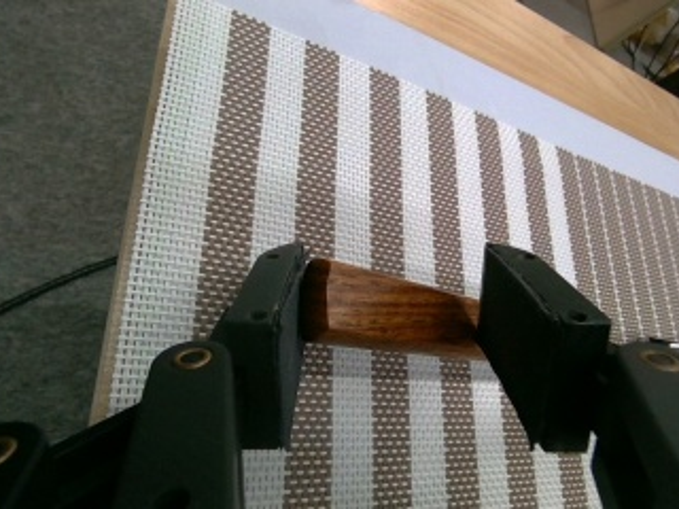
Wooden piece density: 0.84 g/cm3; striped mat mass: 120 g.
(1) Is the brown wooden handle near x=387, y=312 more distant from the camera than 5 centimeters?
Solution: yes
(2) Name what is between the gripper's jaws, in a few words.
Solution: a brown wooden piece, perhaps a handle
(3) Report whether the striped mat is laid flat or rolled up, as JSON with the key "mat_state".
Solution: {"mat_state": "laid flat"}
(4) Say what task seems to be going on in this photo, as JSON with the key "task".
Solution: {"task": "gripping a brown wooden object above a striped woven mat"}
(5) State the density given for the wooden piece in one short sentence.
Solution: The wooden piece's density is given as 0.84 g/cm3.
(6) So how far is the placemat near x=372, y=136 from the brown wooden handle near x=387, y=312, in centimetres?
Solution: ~6.8 centimeters
